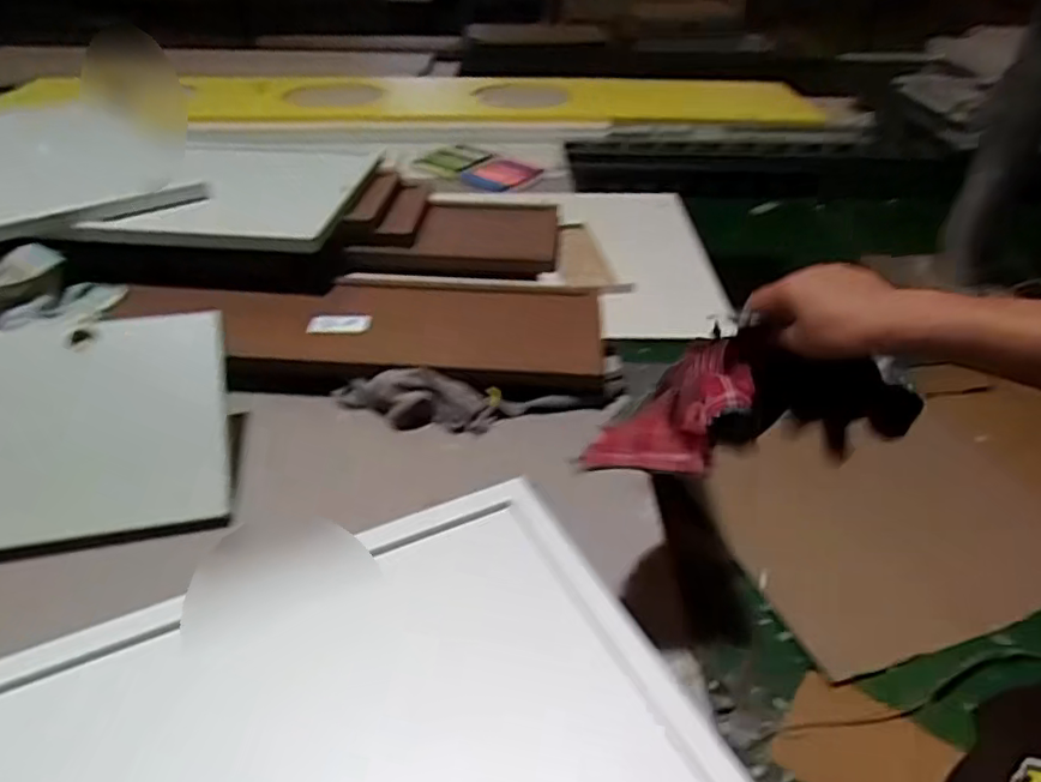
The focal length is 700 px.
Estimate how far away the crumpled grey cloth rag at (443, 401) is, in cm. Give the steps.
Edge pixels: (331, 396), (580, 406)
Real size ≈ 32.8 cm
Apparent size = √((580 - 331)² + (406 - 396)²) = 249 px
Distance = focal length × real size / apparent size = 700 × 32.8 / 249 = 92.2 cm
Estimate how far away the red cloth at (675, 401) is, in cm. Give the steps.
Edge pixels: (586, 470), (732, 337)
Real size ≈ 16.3 cm
Apparent size = √((732 - 586)² + (470 - 337)²) = 197 px
Distance = focal length × real size / apparent size = 700 × 16.3 / 197 = 57.9 cm
